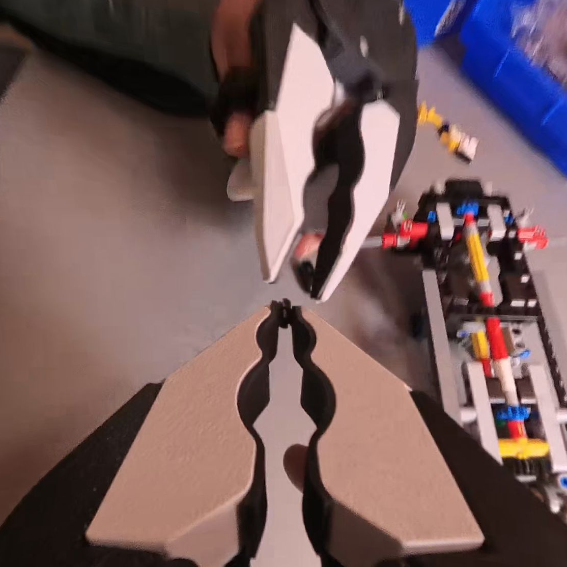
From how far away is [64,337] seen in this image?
0.681 ft

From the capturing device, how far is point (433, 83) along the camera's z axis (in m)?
0.468

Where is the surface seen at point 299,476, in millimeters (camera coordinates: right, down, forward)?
(7, 93, 182)

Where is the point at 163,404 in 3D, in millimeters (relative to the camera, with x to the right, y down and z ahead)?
(-26, 27, 87)

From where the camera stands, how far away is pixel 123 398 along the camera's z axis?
196 millimetres

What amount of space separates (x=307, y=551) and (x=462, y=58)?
0.520 m

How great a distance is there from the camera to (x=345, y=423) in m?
0.082

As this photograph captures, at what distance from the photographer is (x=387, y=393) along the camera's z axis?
90 mm

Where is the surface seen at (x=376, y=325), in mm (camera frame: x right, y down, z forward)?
(60, 30, 261)

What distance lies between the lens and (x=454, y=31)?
1.802 ft

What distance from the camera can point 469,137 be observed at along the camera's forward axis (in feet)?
1.398

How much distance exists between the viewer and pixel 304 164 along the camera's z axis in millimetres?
177

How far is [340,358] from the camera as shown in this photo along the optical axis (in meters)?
0.103
